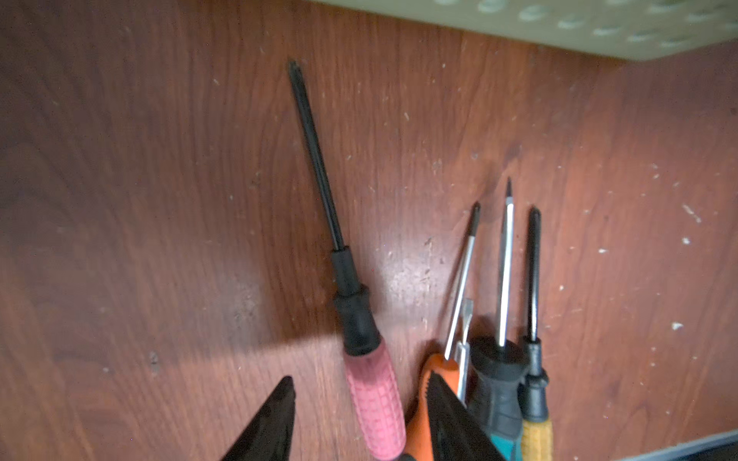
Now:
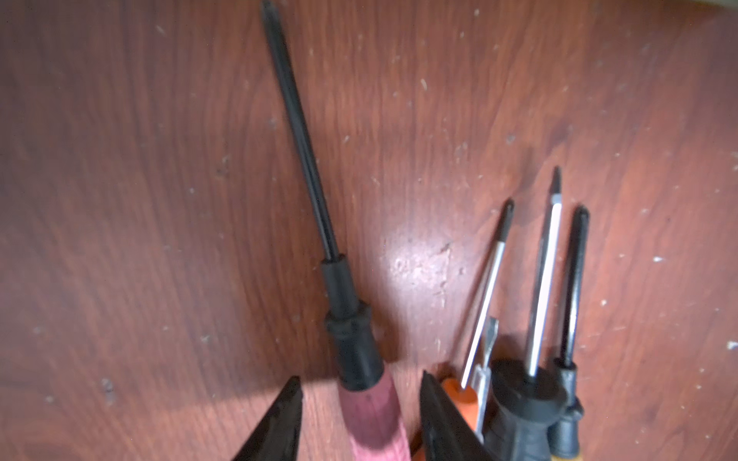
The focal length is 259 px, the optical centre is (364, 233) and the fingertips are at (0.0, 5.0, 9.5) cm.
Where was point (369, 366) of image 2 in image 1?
[368, 336]
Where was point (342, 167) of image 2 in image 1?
[346, 179]
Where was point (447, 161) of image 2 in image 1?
[427, 173]
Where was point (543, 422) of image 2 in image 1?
[511, 381]
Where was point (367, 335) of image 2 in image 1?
[366, 312]
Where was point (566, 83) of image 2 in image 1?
[514, 114]
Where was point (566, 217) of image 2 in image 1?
[523, 216]
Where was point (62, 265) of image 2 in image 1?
[128, 256]
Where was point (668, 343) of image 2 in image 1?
[620, 324]
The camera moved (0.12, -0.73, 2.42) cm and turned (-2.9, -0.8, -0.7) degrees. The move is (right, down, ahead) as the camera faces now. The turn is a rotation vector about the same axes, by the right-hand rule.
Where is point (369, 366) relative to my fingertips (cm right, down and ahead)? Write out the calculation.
Same point in image 1: (368, 336)
Lens distortion: small
With the camera's turn undone = (368, 336) rotated by (2.9, 0.8, 0.7) degrees = (370, 321)
Shift in y = 321 - 366 = -45 px
Pixels from centre = 321 - 233 = 88 px
Depth = (focal length × move down - pixels from centre × move ahead) / shift = (259 × (-0.73) - 88 × 2.42) / (-45) = (-189.07 - 212.96) / (-45) = -402.03 / (-45) = 8.9 cm
Right of the camera ≈ 0.2 cm
Down from the camera ≈ 4.3 cm
Offset = (right, down, depth) - fingertips = (0.2, 4.3, 8.9) - (0.0, 5.0, 9.5) = (0.2, -0.7, -0.6) cm
Between the fingers? yes
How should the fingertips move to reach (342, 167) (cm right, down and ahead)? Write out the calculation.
Same point in image 1: (346, 179)
Lens distortion: small
With the camera's turn undone = (346, 179) rotated by (2.9, 0.8, 0.7) degrees = (350, 165)
Shift in x = 350 - 342 = 8 px, too small to triangulate
Estimated depth ≈ 8.3 cm
Right of the camera = (x - centre x) × depth / focal length = (342 - 364) × 8.3 / 259 = -0.7 cm
Down from the camera = (y - centre y) × depth / focal length = (167 - 233) × 8.3 / 259 = -2.1 cm
Offset = (right, down, depth) - fingertips = (-0.7, -2.1, 8.3) - (0.0, 5.0, 9.5) = (-0.7, -7.1, -1.2) cm
Between the fingers? no
